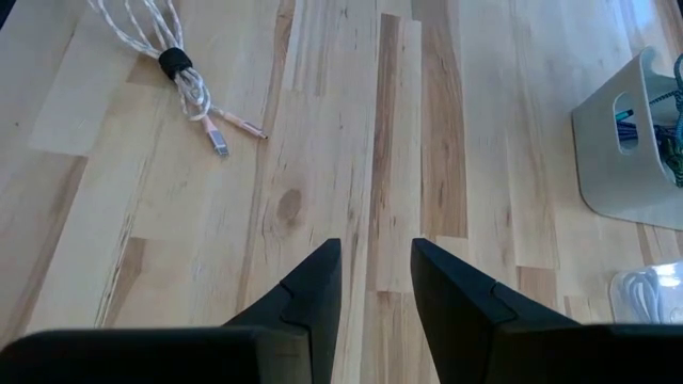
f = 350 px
camera to the spot at pixel column 97, row 26 distance pls
Answer in a sentence.
I'd estimate 11.7 inches.

Compute the depth of the spot at pixel column 569, row 203 in camera coordinates. Answer in a sentence.
It's about 12.9 inches away.

From the camera, how far is the spot at pixel column 157, row 270? Tell me briefly.
Maybe 9.6 inches.

If you measured straight from the spot at pixel column 49, row 101 to the spot at pixel column 157, row 270 with a ruler, what would you get? Tell me briefly.
Estimated: 6.4 inches.

